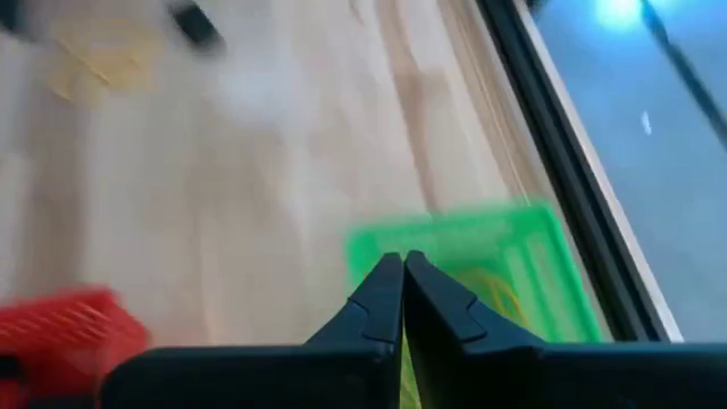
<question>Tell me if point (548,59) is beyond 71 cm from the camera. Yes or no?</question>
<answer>No.</answer>
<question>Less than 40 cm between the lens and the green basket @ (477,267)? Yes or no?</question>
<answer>Yes.</answer>
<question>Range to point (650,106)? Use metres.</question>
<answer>Approximately 1.406 m.</answer>
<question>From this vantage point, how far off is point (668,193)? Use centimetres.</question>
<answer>Approximately 126.6 cm.</answer>
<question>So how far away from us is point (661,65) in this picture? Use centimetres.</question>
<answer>Approximately 148.7 cm.</answer>
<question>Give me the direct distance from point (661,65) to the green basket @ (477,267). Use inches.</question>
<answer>Approximately 70.2 in.</answer>
